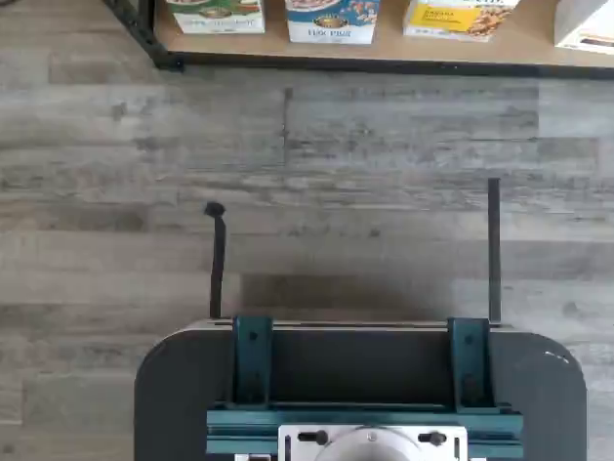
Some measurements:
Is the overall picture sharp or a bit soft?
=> A bit soft
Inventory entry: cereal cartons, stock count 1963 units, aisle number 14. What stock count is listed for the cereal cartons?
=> 1963 units
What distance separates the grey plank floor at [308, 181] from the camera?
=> 98.8 cm
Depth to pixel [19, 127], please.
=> 101.4 cm
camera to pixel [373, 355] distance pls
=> 65.5 cm
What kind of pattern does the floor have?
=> Wood-grain planks
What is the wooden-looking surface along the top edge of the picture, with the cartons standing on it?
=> Shelf
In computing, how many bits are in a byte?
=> Eight bits
